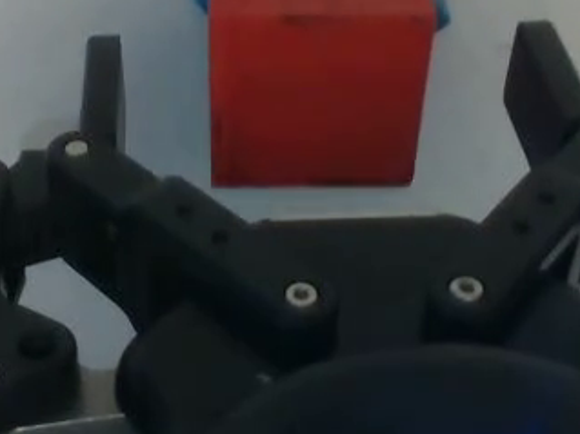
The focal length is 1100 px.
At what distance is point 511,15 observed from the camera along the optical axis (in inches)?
13.87

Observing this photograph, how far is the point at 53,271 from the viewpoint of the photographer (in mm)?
416

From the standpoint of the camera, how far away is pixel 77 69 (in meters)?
0.357

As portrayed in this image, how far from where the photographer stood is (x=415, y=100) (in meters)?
0.252

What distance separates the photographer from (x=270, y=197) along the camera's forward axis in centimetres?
39.6

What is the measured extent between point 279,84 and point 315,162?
0.024m

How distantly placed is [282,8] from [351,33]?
1.6 cm

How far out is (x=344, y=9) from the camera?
239 millimetres

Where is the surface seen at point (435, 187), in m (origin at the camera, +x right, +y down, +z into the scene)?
(0.051, -0.010, 0.398)

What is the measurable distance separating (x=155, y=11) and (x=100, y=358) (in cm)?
16.5

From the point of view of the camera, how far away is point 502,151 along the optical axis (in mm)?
388

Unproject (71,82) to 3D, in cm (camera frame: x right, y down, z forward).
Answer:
(-7.2, -4.5, 36.0)

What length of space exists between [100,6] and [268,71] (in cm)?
11.6

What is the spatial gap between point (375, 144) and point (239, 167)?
0.107 feet

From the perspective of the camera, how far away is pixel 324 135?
258mm

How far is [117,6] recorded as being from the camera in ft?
1.124

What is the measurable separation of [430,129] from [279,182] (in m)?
0.126

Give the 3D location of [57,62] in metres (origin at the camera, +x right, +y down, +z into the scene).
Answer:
(-0.076, -0.050, 0.355)
